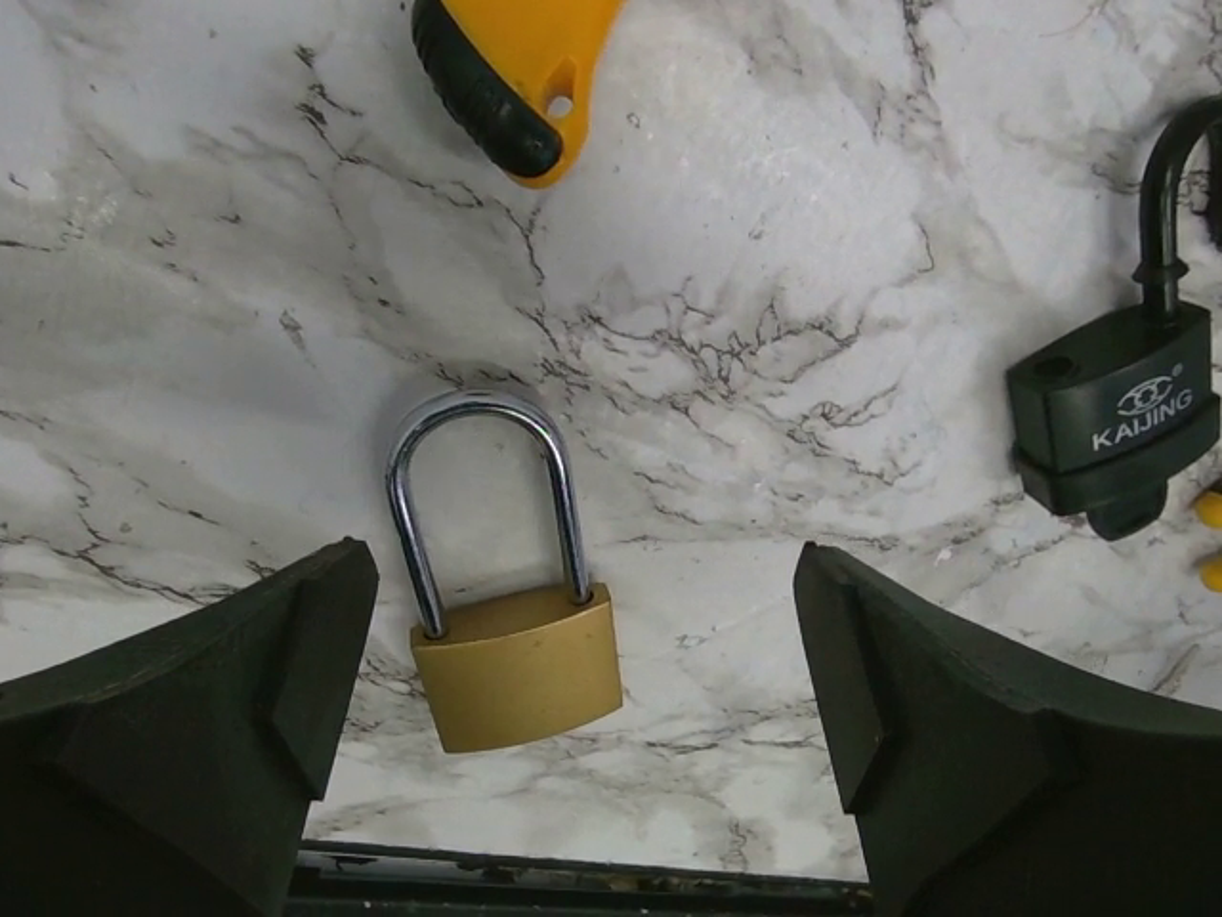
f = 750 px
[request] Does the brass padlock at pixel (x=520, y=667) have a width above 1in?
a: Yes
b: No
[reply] a
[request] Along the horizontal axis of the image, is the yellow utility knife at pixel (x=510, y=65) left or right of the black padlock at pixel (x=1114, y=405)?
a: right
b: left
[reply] b
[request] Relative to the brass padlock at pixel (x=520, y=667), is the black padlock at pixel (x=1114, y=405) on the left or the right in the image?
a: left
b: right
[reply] b
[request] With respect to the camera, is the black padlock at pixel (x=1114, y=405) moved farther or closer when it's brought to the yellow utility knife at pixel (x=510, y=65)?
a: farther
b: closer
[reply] b
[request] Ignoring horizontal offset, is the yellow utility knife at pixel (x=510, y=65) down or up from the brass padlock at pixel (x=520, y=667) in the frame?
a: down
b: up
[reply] b
